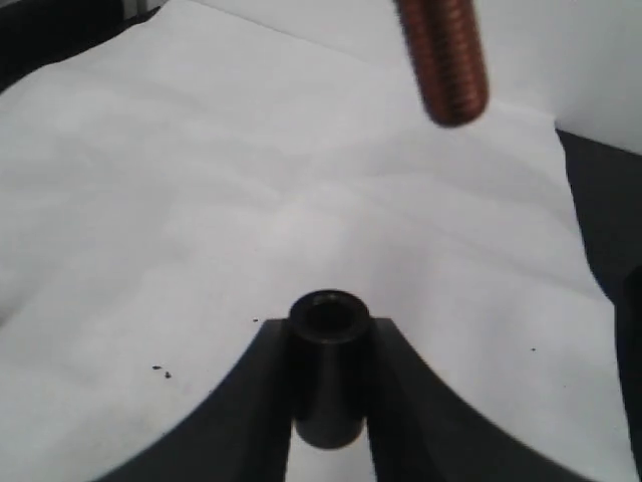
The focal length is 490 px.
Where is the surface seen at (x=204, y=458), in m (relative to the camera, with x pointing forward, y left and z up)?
(0.064, 0.015, -0.031)

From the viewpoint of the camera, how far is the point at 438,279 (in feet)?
1.408

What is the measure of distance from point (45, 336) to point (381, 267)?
25.2 centimetres

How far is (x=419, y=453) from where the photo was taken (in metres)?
0.065

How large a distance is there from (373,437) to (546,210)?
0.515 m

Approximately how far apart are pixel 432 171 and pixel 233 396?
1.668 ft

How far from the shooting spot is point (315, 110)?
607 millimetres

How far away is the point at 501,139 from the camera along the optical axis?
66.6 centimetres

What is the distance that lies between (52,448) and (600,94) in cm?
72.0

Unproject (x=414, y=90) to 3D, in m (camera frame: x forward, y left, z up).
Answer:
(0.724, -0.136, 0.188)

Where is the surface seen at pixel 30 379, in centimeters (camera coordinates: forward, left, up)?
(28.6, 16.6, -9.1)

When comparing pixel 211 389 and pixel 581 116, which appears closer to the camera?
pixel 211 389

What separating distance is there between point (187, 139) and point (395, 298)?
0.263 m

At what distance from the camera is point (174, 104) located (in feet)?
1.777

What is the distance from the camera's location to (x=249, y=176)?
478 millimetres

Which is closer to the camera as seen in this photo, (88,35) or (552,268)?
(552,268)

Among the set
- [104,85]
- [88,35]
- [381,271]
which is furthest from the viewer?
[88,35]

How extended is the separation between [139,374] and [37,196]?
184mm

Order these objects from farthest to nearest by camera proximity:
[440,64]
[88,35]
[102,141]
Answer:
[88,35], [102,141], [440,64]

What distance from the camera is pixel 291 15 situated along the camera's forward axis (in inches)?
28.83

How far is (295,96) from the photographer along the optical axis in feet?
2.047

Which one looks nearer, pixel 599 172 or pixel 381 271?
pixel 381 271

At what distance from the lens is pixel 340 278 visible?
402 mm
